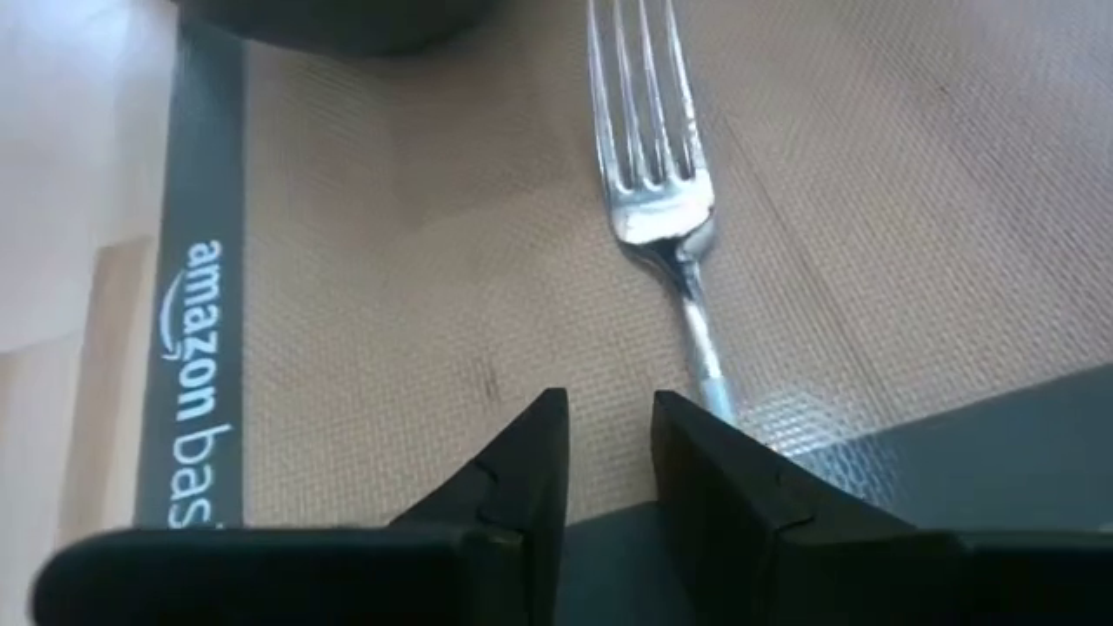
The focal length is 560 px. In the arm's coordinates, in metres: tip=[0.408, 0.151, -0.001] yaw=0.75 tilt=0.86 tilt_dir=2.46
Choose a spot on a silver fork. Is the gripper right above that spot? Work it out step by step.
Silver fork: at (658, 192)
Where the gripper would land: (616, 424)
Error right in the image ≈ 0.014 m
Error up in the image ≈ 0.057 m
Image right, in the arm's axes = (cos(yaw), sin(yaw)) = (cos(0.75), sin(0.75)) = (0.732, 0.682)
Image up, in the arm's axes = (-sin(yaw), cos(yaw)) = (-0.682, 0.732)
Move = error right * image right + error up * image up = 0.014 * (0.732, 0.682) + 0.057 * (-0.682, 0.732) = (-0.029, 0.051) m
New position = tip + move = (0.408, 0.151) + (-0.029, 0.051) = (0.379, 0.202) m
Distance to move = sqrt((-0.029)^2 + 0.051^2) = 0.059 m
Lined up (within 0.02 m)? 0.059 >= 0.02, so no
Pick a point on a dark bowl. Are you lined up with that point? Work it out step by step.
Dark bowl: at (331, 26)
Where the gripper would land: (616, 424)
Error right in the image ≈ -0.073 m
Error up in the image ≈ 0.110 m
Image right, in the arm's axes = (cos(yaw), sin(yaw)) = (cos(0.75), sin(0.75)) = (0.732, 0.682)
Image up, in the arm's axes = (-sin(yaw), cos(yaw)) = (-0.682, 0.732)
Move = error right * image right + error up * image up = -0.073 * (0.732, 0.682) + 0.110 * (-0.682, 0.732) = (-0.128, 0.031) m
New position = tip + move = (0.408, 0.151) + (-0.128, 0.031) = (0.280, 0.182) m
Distance to move = sqrt((-0.128)^2 + 0.031^2) = 0.132 m
Lined up (within 0.02 m)? 0.132 >= 0.02, so no
